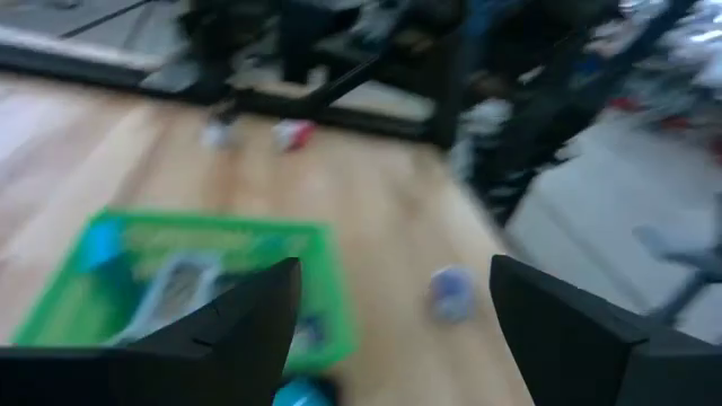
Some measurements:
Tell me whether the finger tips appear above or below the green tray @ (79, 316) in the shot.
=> Above
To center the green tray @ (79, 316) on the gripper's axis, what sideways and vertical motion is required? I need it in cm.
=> Left by 16.6 centimeters, down by 6.8 centimeters
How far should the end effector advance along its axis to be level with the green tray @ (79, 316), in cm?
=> 6.8 centimeters
